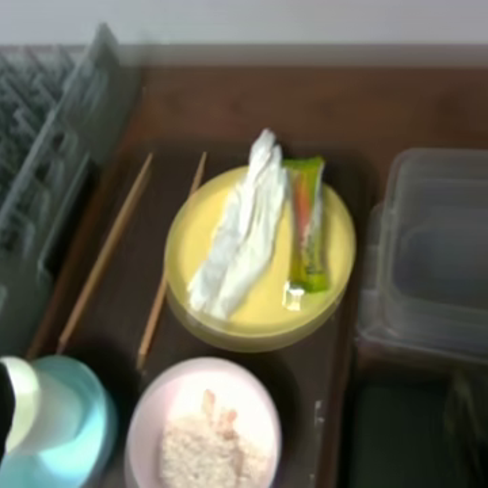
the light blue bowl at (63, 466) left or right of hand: left
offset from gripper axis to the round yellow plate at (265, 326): right 36 millimeters and down 168 millimeters
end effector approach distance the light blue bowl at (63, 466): 174 millimeters
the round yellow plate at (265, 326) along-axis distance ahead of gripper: 267 millimeters
